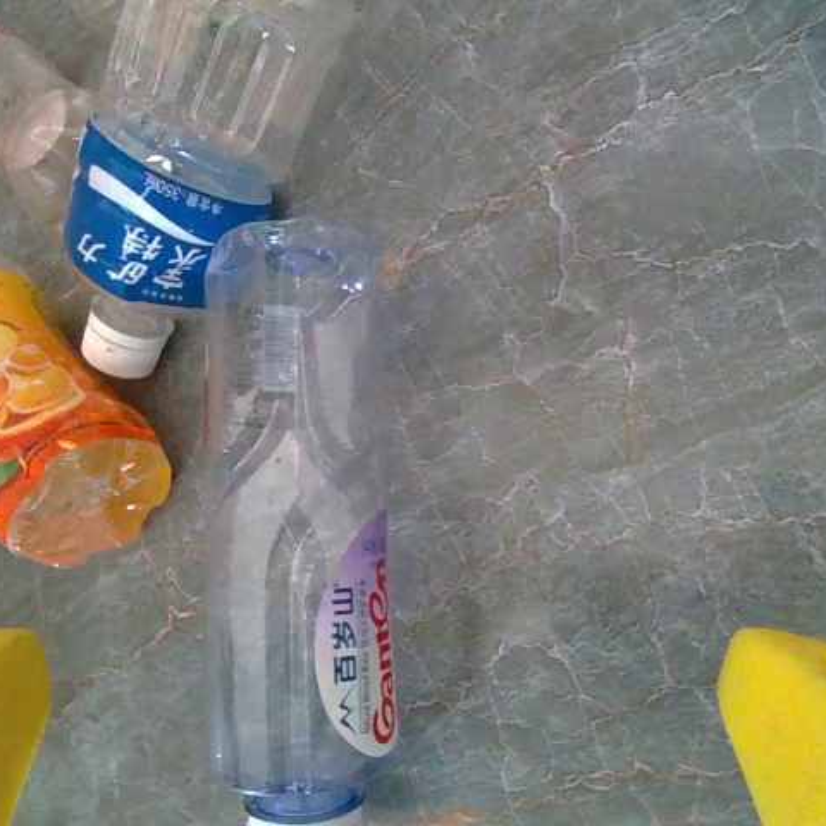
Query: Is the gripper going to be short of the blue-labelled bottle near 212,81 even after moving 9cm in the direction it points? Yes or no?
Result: yes
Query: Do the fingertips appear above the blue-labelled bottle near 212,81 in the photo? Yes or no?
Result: no
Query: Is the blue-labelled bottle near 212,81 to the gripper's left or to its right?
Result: left
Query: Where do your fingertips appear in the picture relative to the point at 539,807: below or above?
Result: above
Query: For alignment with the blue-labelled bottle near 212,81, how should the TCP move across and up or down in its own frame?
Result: 5.2cm left and 7.3cm up
